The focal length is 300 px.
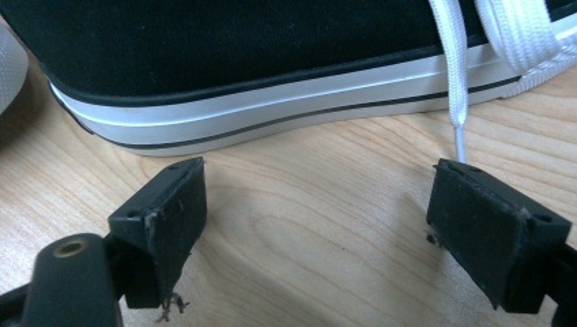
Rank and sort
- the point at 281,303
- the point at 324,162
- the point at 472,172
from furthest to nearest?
1. the point at 324,162
2. the point at 281,303
3. the point at 472,172

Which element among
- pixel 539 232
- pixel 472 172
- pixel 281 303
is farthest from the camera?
pixel 281 303

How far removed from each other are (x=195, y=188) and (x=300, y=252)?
0.185 feet

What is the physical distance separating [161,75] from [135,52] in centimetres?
1.1

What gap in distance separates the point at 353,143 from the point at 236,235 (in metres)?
0.070

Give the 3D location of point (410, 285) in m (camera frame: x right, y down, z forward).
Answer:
(0.050, 0.049, 0.119)

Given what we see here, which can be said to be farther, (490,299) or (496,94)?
(496,94)

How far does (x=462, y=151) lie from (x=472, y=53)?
0.041 m

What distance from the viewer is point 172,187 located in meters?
0.080

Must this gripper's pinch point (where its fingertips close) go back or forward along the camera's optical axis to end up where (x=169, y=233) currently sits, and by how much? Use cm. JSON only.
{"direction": "back", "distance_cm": 3.7}

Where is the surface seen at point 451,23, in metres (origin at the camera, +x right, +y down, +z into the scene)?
(0.055, -0.047, 0.099)

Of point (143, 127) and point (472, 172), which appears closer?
point (472, 172)

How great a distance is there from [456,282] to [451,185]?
5.6cm

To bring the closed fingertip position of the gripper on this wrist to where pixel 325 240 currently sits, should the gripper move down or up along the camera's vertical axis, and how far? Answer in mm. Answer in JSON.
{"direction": "down", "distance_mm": 24}

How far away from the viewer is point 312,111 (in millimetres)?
131

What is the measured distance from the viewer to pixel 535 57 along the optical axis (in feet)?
0.313

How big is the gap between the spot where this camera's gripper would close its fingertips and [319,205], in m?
0.023

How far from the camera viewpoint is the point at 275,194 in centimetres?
13.6

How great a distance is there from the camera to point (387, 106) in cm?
13.8

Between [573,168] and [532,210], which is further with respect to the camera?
[573,168]

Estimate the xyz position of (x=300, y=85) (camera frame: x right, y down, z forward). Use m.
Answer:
(0.005, -0.031, 0.116)

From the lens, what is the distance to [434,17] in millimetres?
101

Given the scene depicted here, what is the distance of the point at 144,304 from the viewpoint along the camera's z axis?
0.237 ft

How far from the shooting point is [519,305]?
6.8cm

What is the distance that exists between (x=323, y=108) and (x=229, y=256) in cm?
7.5

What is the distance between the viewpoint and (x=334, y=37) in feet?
0.339

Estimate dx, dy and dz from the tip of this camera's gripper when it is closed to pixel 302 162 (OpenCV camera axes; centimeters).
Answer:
(-0.2, -0.9, 2.9)
